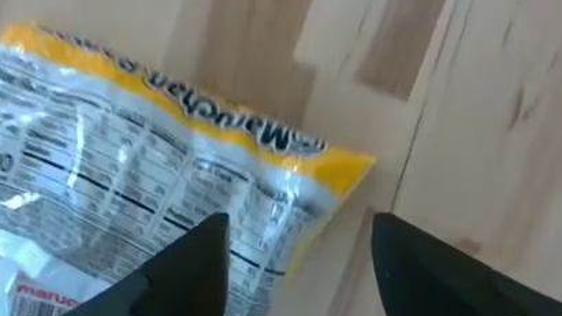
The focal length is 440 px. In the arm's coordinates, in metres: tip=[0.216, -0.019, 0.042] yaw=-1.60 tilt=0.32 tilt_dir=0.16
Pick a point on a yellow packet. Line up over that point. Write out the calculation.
Yellow packet: at (121, 237)
Going straight down, the gripper lands at: (305, 215)
Error right in the image ≈ -0.054 m
Error up in the image ≈ -0.005 m
Image right, in the arm's axes = (cos(yaw), sin(yaw)) = (cos(-1.60), sin(-1.60)) = (-0.029, -1.000)
Image up, in the arm's axes = (-sin(yaw), cos(yaw)) = (1.000, -0.029)
Move = error right · image right + error up · image up = -0.054 · (-0.029, -1.000) + (-0.005) · (1.000, -0.029) = (-0.003, 0.054) m
Target = tip + move = (0.216, -0.019) + (-0.003, 0.054) = (0.213, 0.035) m
Length of the move = √((-0.003)² + 0.054²) = 0.054 m
Lined up already (within 0.02 m)? 0.054 ≥ 0.02, so no
